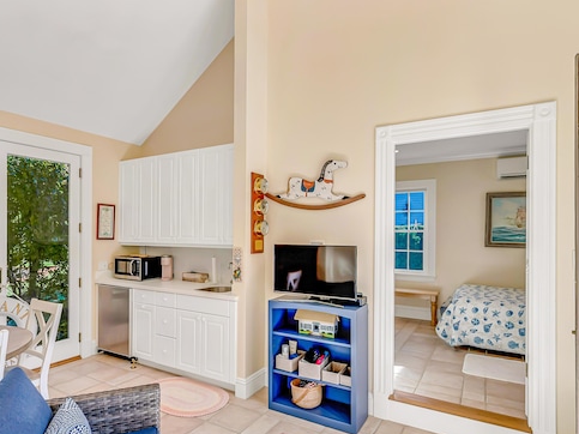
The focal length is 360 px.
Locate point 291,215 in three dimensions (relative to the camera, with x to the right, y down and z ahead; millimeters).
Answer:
(12, -11, 3258)

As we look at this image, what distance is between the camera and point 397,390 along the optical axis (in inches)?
119

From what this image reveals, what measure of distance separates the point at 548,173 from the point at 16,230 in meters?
4.40

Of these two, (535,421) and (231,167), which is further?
(231,167)

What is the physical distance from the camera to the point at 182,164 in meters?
3.77

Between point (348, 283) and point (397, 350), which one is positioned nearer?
point (348, 283)

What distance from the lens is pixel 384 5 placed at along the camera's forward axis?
2.92 metres

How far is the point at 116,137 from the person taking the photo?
428 centimetres

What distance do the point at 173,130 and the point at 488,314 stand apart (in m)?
4.19

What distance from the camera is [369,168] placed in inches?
115

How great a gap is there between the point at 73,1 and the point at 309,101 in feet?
6.80

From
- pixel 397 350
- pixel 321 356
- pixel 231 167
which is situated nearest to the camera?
pixel 321 356

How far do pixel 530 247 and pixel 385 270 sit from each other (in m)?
0.92

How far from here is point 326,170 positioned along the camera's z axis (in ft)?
10.00

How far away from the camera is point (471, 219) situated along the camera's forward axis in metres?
5.35

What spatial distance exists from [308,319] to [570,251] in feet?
5.73

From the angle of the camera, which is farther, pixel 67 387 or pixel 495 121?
pixel 67 387

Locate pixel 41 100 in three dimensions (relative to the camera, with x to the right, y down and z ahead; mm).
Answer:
(-2418, -1133, 3429)

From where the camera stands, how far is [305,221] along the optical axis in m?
3.20

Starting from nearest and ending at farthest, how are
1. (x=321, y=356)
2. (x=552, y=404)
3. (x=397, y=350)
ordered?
(x=552, y=404), (x=321, y=356), (x=397, y=350)

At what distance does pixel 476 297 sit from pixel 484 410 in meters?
1.87

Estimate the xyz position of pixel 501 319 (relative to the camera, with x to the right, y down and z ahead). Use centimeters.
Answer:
(228, 111, 401)

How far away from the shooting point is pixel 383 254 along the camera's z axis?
111 inches
